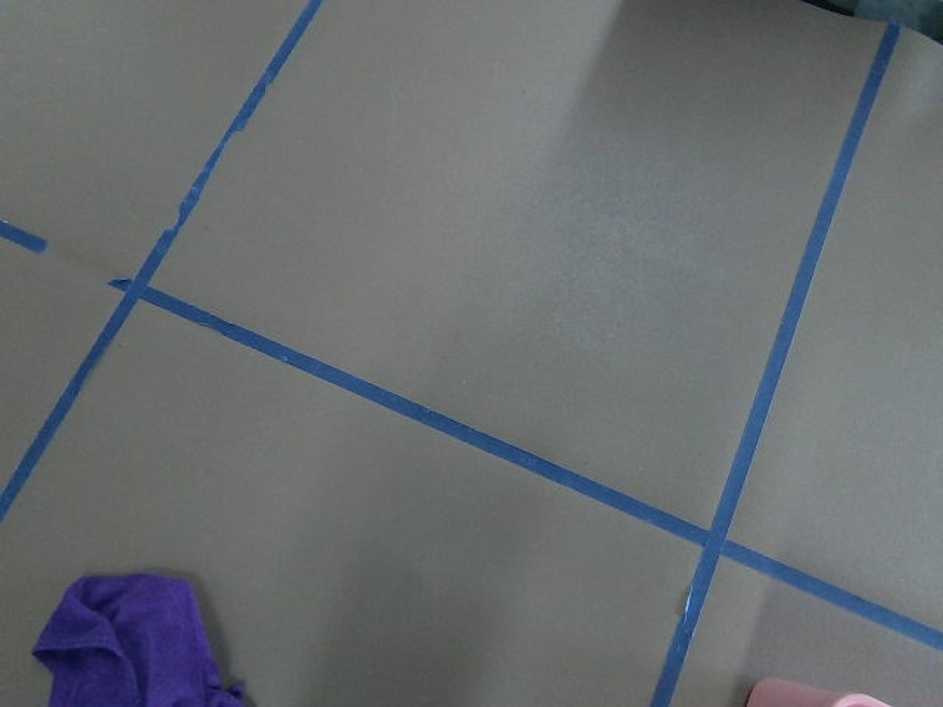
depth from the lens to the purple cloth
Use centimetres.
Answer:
Approximately 37.0cm
